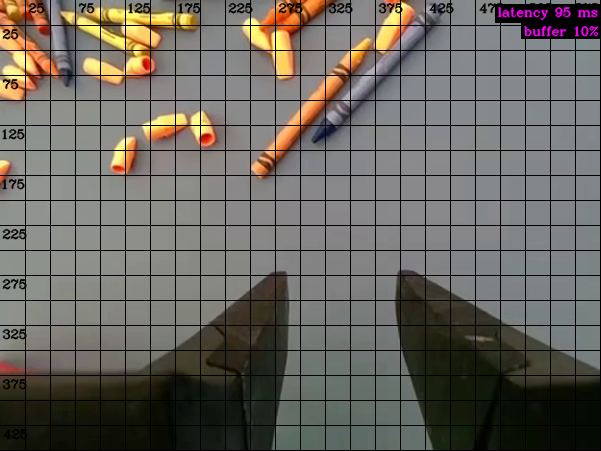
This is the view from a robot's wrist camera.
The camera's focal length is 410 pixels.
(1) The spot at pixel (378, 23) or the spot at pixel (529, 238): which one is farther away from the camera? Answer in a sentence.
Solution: That would be the spot at pixel (378, 23).
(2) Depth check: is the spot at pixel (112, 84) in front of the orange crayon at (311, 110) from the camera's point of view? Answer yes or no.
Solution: No
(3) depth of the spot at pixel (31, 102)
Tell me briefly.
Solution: 11.4 inches, roughly.
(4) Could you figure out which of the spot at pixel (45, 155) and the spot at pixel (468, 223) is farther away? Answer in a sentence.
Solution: The spot at pixel (45, 155) lies farther out.
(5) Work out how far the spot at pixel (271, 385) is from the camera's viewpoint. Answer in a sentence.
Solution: I'd estimate 3.0 inches.
